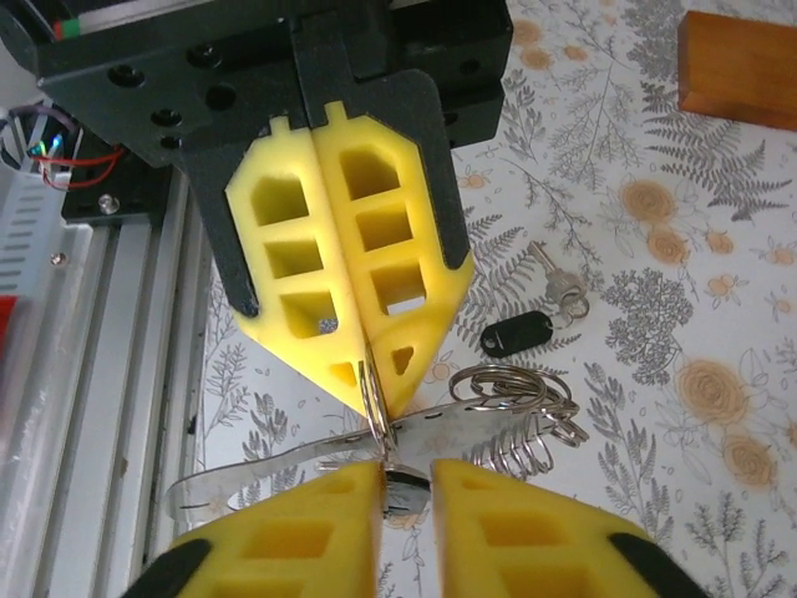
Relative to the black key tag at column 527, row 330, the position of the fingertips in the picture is lower.
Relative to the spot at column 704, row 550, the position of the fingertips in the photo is higher.
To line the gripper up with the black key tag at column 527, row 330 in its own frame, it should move 0.079 m to the right and 0.077 m down.
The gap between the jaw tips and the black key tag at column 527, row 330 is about 0.228 m.
